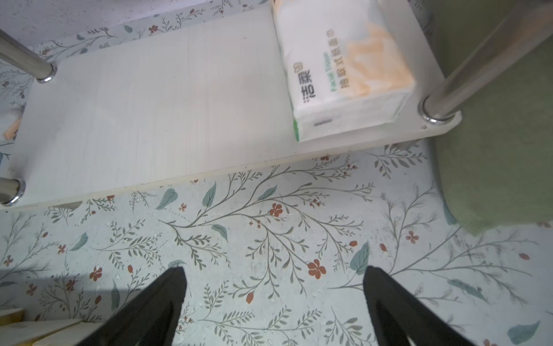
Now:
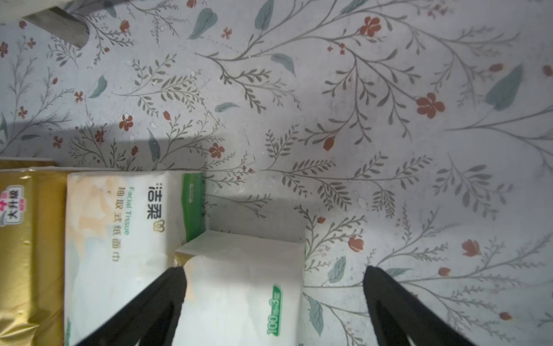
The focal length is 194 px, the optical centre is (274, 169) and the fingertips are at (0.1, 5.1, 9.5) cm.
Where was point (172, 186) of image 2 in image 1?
out of view
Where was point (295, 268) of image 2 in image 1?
out of view
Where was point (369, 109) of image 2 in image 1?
[277, 270]
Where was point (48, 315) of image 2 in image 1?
out of view
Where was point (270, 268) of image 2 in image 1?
out of view
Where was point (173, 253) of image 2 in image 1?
out of view
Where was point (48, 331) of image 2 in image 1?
out of view
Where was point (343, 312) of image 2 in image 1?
out of view
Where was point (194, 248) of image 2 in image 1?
out of view
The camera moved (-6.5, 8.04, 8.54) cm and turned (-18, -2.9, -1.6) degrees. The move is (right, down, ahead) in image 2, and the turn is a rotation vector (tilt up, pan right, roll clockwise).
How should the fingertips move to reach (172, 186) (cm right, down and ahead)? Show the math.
Same point in image 1: out of view, so can't triangulate
Estimated depth: about 14.1 cm
Right of the camera = (x - centre x) * depth / focal length = (172 - 274) * 14.1 / 194 = -7.4 cm
Down from the camera = (y - centre y) * depth / focal length = (186 - 169) * 14.1 / 194 = 1.2 cm
From the fingertips = (right, down, depth) - fingertips = (-7.4, 1.2, 14.1) - (0.1, 5.1, 9.5) = (-7.5, -3.9, 4.6) cm
Would closing now pinch that exact spot? no
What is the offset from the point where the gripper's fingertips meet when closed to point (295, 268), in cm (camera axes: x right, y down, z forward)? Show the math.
Same point in image 1: out of view, so can't triangulate
Estimated depth: about 12.1 cm
Right of the camera: about 1.3 cm
Down from the camera: about 5.7 cm
From the fingertips = (right, down, depth) - fingertips = (1.3, 5.7, 12.1) - (0.1, 5.1, 9.5) = (1.2, 0.6, 2.6) cm
Would closing now pinch that exact spot? no
